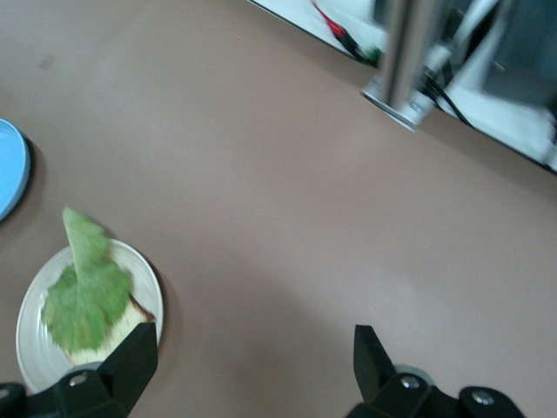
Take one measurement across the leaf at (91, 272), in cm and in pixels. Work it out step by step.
True span ~ 15.3 cm
Opposite edges: (75, 350), (101, 229)
Span in pixels = sqrt((101 - 75)**2 + (350 - 229)**2) = 124 px
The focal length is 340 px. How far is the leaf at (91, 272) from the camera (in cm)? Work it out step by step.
Depth = focal length * true span / span in pixels = 340 * 15.3 / 124 = 42.0 cm
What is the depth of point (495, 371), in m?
0.34
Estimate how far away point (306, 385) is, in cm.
36.4
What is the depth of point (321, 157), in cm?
43.4
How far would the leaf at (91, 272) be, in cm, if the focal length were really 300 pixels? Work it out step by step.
Depth = focal length * true span / span in pixels = 300 * 15.3 / 124 = 37.0 cm
